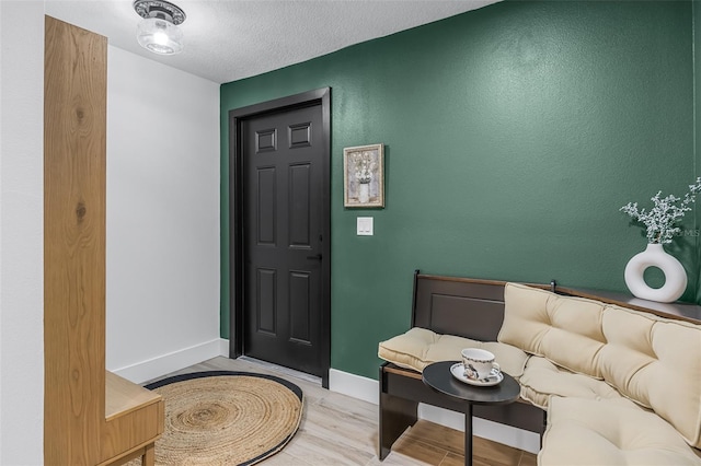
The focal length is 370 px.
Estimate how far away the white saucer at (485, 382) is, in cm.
148.8
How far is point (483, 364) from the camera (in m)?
1.50
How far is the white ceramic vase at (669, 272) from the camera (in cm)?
166.9
